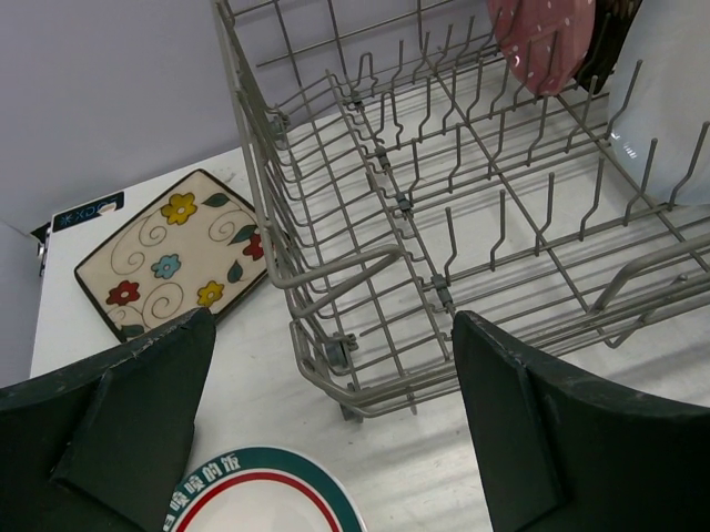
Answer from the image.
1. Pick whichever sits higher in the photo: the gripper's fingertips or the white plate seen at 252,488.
The gripper's fingertips
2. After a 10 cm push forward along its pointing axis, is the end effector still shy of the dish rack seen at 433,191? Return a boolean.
True
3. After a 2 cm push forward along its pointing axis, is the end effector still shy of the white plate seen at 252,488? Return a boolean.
False
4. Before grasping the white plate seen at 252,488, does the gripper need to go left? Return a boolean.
True
